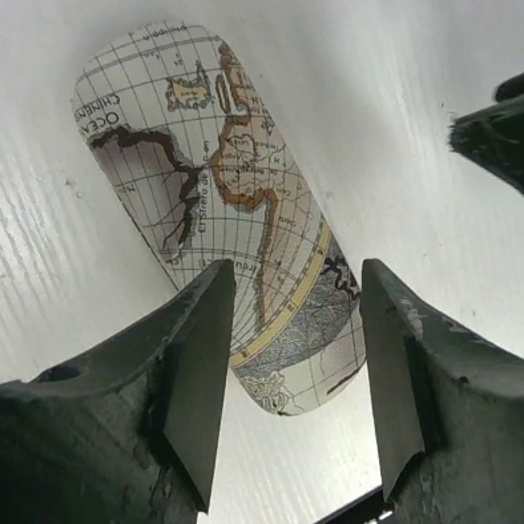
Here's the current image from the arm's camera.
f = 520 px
Q1. State the lateral offset of the map-printed oval case located at (x=176, y=124) with respect to the gripper tips.
1. 0.039 m to the right
2. 0.039 m to the left
A1. 2.

Q2. Along the tool's pointing axis, how far past the tip is the map-printed oval case located at (x=176, y=124)?
1. 0.010 m
2. 0.047 m
3. 0.022 m
4. 0.103 m
A2. 2.

